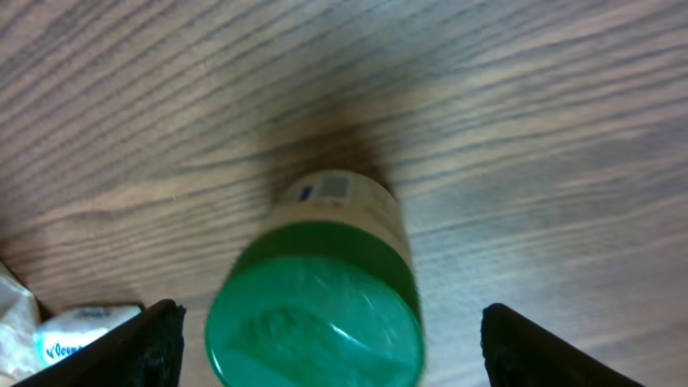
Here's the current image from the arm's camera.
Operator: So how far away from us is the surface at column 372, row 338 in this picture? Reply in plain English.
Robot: Relative to the camera, the surface at column 372, row 338 sits at a depth of 0.092 m.
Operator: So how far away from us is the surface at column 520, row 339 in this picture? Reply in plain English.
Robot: Relative to the camera, the surface at column 520, row 339 sits at a depth of 0.077 m.
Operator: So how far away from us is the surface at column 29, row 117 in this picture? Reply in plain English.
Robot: Relative to the camera, the surface at column 29, row 117 sits at a depth of 0.173 m.
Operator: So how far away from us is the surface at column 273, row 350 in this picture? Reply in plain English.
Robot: Relative to the camera, the surface at column 273, row 350 sits at a depth of 0.093 m.
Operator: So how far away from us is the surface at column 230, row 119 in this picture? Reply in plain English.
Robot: Relative to the camera, the surface at column 230, row 119 sits at a depth of 0.166 m.
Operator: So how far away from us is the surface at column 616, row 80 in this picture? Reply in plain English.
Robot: Relative to the camera, the surface at column 616, row 80 sits at a depth of 0.148 m.
